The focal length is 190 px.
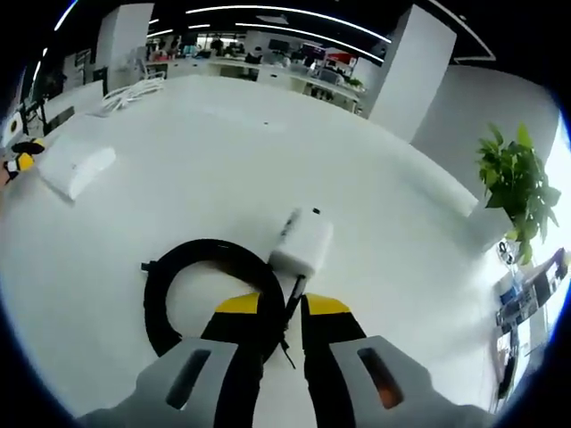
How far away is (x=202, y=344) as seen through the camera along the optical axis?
58 millimetres

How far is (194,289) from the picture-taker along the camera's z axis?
0.400 ft

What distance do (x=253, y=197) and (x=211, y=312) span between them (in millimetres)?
127

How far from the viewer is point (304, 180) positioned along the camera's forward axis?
0.836 feet

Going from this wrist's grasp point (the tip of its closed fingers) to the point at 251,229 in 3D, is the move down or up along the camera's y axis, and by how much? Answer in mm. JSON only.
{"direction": "up", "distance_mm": 41}

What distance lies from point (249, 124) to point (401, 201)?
32.8 centimetres

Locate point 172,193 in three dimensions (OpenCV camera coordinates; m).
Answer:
(-0.117, -0.021, 0.177)

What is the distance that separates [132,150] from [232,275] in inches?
9.80

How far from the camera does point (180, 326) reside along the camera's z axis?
0.320 feet

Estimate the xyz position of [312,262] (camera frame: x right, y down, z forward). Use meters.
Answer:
(0.020, 0.033, 0.125)

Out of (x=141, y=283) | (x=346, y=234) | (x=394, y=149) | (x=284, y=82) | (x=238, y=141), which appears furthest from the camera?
(x=284, y=82)

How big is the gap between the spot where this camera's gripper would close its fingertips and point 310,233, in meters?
0.043

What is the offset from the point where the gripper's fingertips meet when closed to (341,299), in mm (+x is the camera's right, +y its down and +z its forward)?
(38, 18, 18)

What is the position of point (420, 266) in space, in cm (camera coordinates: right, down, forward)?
(18.3, 7.0, 19.8)

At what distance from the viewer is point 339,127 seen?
1.677 feet

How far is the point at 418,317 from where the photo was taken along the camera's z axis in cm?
14.3

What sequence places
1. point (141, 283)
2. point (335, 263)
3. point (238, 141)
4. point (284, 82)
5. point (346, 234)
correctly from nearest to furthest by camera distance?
point (141, 283) < point (335, 263) < point (346, 234) < point (238, 141) < point (284, 82)

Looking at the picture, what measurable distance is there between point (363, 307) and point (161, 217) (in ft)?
0.671

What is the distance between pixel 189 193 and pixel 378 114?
2.651 metres

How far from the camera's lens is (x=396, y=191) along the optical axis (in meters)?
0.322

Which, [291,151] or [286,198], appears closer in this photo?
[286,198]

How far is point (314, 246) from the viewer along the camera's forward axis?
133mm

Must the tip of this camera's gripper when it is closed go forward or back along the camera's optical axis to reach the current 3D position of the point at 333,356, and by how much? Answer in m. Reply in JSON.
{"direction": "back", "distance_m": 0.073}

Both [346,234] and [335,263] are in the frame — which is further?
[346,234]

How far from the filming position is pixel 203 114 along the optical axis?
341 mm

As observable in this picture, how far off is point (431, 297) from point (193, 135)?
1.368 feet

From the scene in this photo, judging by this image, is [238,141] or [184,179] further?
[238,141]
